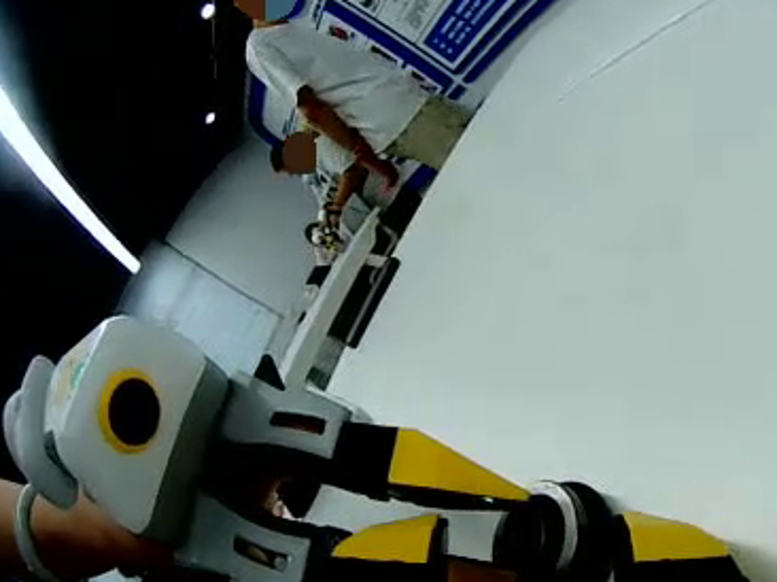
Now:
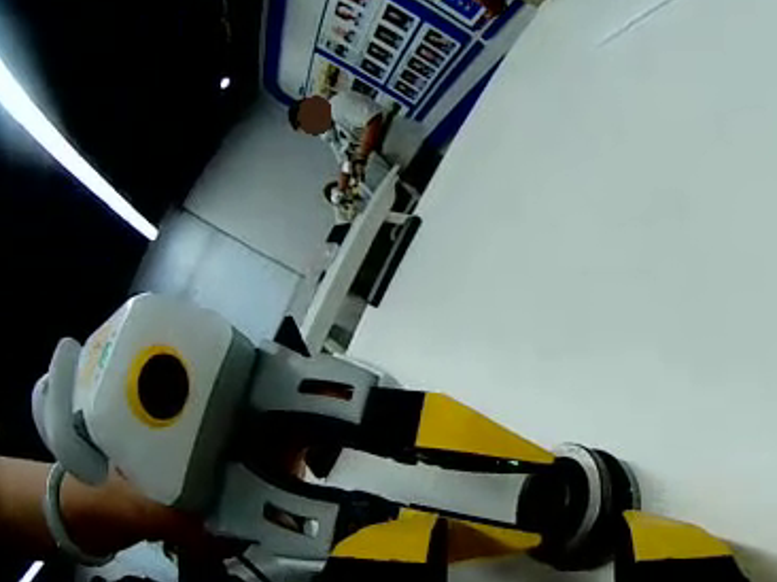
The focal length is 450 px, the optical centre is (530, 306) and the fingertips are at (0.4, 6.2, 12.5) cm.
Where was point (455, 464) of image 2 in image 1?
[428, 501]
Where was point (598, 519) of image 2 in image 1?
[573, 555]
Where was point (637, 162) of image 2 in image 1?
[610, 203]
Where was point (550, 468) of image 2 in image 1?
[526, 505]
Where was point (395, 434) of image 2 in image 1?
[368, 469]
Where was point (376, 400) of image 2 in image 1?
[348, 434]
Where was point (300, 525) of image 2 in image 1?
[271, 560]
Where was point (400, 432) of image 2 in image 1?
[372, 467]
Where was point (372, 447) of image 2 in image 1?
[345, 482]
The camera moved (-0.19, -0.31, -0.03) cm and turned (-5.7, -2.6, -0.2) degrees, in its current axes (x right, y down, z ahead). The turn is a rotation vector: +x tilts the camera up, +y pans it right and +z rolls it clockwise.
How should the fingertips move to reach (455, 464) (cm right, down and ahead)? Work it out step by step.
Same point in image 1: (428, 501)
Lens distortion: too large to triangulate
Depth ≈ 14.5 cm
Right of the camera ≈ -2.5 cm
Down from the camera ≈ 5.4 cm
From the fingertips = (right, down, depth) - fingertips = (-2.5, 5.4, 14.5) - (0.4, 6.2, 12.5) = (-2.9, -0.8, 2.0) cm
Between the fingers? no
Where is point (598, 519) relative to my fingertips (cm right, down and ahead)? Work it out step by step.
Same point in image 1: (573, 555)
Lens distortion: too large to triangulate
Depth ≈ 12.2 cm
Right of the camera ≈ 2.0 cm
Down from the camera ≈ 6.3 cm
From the fingertips = (right, down, depth) - fingertips = (2.0, 6.3, 12.2) - (0.4, 6.2, 12.5) = (1.6, 0.1, -0.3) cm
Between the fingers? yes
